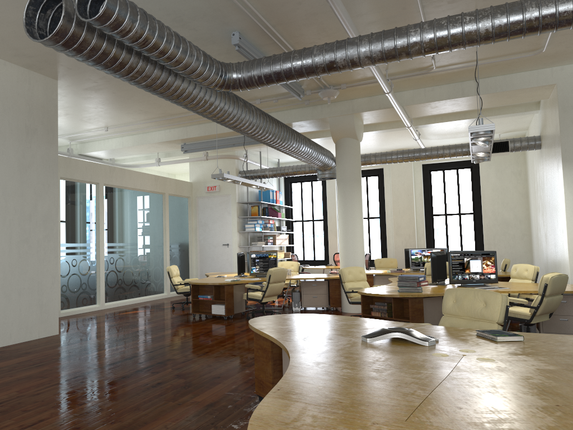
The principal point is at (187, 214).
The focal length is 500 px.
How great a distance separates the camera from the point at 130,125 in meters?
11.9

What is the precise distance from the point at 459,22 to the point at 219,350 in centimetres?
485

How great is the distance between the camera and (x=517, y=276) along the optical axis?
908cm

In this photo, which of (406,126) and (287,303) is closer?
(406,126)

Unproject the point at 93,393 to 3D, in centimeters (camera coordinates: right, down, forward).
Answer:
(-95, 180, 501)

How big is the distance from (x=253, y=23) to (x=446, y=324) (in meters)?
4.41

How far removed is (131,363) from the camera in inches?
248

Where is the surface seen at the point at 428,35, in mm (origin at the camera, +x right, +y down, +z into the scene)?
(2413, -1792, 4957)

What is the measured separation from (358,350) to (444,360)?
52cm

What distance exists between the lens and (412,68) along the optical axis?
8.54 m

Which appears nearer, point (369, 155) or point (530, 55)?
point (530, 55)

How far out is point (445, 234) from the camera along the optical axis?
22.2m

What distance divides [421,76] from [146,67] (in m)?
5.92

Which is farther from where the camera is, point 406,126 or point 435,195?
point 435,195

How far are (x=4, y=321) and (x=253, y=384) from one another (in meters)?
4.22

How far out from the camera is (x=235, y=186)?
15.1m

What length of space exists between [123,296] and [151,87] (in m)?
7.87

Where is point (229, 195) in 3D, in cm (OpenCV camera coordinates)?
(128, -61, 1525)

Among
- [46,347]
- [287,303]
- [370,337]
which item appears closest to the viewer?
[370,337]

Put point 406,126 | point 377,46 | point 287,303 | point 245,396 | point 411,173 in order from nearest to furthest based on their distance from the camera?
point 245,396
point 377,46
point 406,126
point 287,303
point 411,173

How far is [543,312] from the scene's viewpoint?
21.2 feet

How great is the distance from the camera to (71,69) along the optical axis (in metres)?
8.28

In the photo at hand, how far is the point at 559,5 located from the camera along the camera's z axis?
442 centimetres
